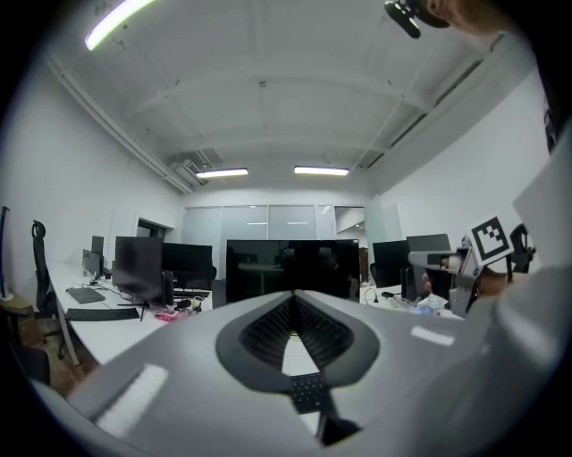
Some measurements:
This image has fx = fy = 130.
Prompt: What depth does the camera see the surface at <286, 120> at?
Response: 218.3 cm

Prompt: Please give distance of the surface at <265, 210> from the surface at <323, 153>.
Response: 203.8 cm

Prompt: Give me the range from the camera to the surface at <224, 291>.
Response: 66.2 cm

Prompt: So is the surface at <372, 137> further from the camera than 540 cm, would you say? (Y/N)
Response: N

